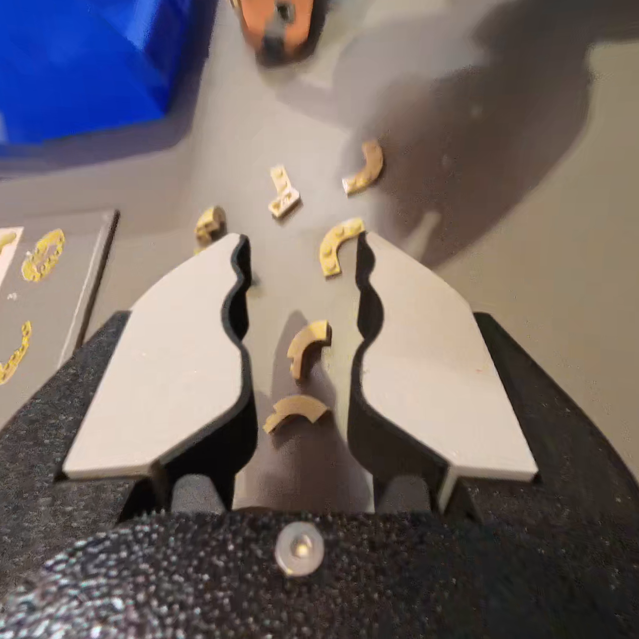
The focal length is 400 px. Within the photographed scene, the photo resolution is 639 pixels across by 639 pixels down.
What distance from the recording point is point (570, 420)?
73 mm

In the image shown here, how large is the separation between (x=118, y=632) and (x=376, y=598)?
1.09 inches

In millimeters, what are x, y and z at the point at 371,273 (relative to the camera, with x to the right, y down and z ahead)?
(13, -13, 106)

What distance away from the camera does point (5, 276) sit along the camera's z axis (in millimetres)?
230

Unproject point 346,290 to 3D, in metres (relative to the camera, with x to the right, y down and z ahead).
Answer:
(0.012, -0.015, 0.182)

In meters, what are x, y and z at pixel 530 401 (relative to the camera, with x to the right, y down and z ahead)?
(0.037, 0.014, 0.076)

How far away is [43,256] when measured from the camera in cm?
22.8

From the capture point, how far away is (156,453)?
65mm

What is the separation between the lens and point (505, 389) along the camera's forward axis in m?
0.08

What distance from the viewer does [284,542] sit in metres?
0.05

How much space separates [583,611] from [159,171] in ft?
0.83

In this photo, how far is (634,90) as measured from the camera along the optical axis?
0.18m

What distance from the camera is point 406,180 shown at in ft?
0.63

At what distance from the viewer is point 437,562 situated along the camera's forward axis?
5.2 centimetres
